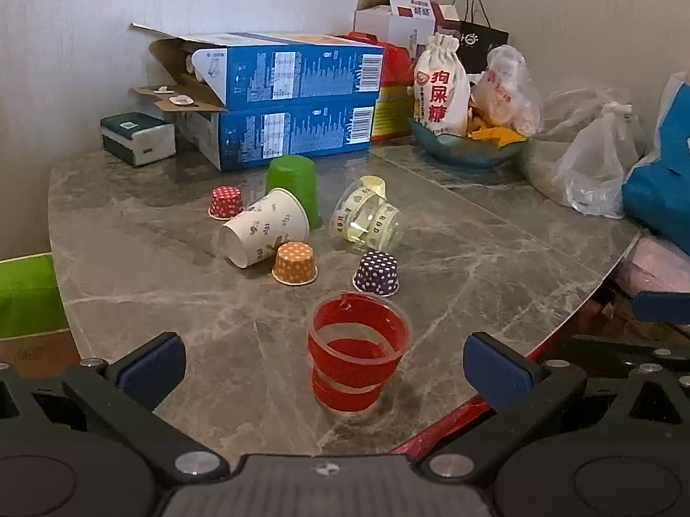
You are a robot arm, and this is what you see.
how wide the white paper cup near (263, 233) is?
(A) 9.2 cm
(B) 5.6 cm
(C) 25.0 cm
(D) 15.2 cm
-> B
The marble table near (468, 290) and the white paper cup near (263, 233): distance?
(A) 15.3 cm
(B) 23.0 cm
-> B
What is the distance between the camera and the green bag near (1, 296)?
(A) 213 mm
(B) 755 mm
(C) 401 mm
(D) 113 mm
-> C
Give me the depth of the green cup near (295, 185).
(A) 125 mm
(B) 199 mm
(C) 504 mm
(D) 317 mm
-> C
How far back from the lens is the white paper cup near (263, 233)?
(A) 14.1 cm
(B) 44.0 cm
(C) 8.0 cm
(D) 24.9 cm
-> B
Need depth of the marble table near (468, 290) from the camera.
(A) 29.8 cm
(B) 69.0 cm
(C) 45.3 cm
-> C
